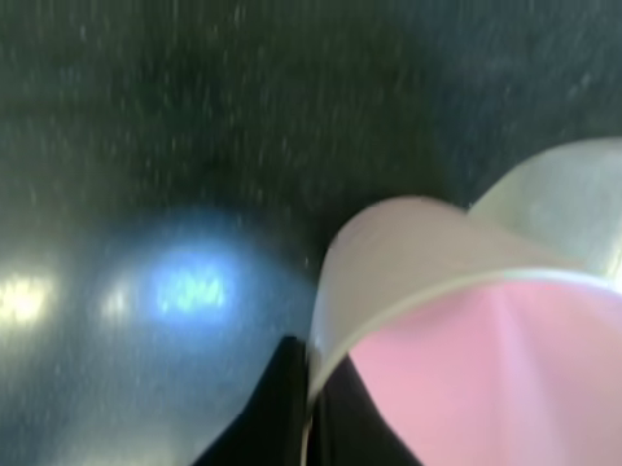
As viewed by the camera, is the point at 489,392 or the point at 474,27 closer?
the point at 489,392

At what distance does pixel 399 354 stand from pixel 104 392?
0.343 feet

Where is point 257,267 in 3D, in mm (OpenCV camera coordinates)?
(-20, 12, 152)

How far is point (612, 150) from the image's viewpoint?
194 millimetres

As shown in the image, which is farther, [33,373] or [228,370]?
[228,370]

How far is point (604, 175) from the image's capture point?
195mm

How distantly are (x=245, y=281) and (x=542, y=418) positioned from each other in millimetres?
99

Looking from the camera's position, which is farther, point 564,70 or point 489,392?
point 564,70

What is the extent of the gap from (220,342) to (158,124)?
3.18 inches

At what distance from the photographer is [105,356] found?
141 mm

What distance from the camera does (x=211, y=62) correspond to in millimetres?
126

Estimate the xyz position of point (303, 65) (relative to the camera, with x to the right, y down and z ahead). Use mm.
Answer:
(-2, -54, 136)

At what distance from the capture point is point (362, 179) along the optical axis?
0.16m

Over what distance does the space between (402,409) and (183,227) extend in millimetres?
90

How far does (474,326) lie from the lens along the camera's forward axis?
0.14m

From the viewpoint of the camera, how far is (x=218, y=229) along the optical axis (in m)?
0.14

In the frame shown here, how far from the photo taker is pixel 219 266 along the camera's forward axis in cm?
14.6
